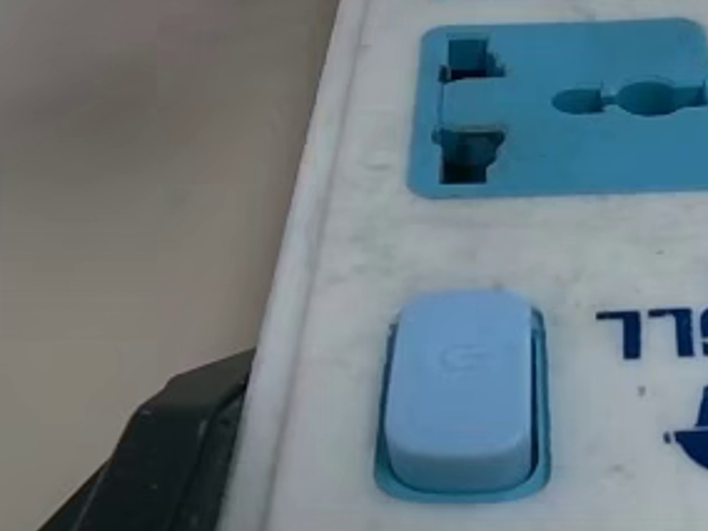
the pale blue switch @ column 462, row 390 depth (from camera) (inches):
2.8
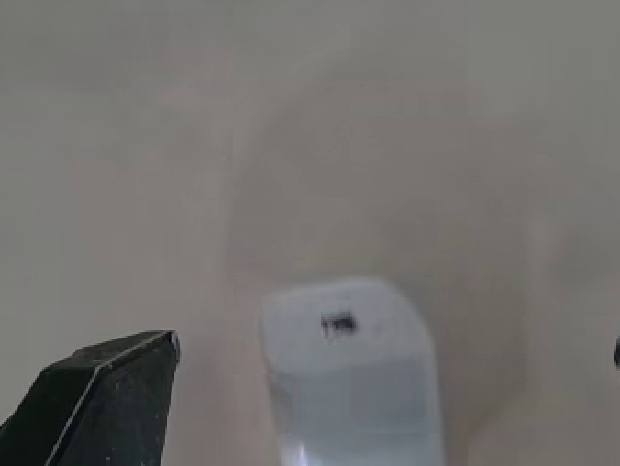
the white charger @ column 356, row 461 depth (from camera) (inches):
4.2
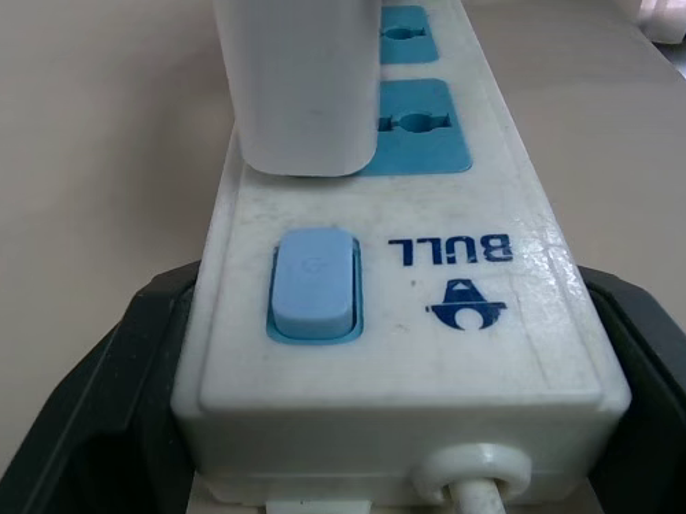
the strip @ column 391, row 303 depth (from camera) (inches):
3.0
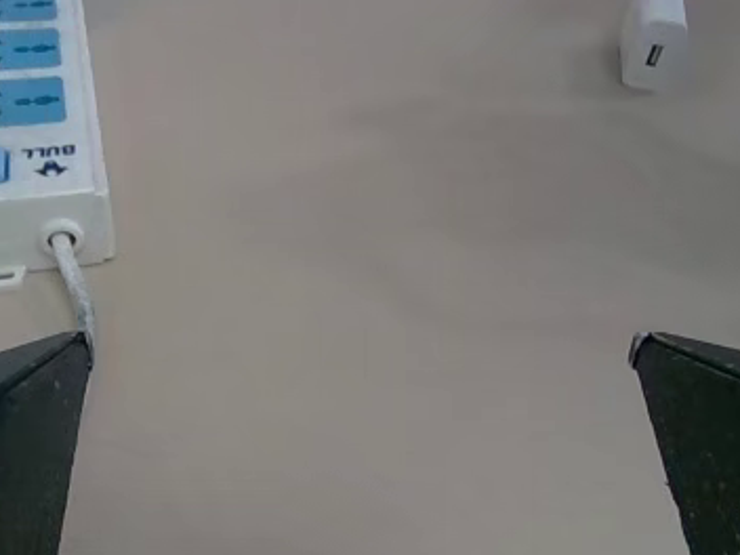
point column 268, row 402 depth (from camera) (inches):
9.9
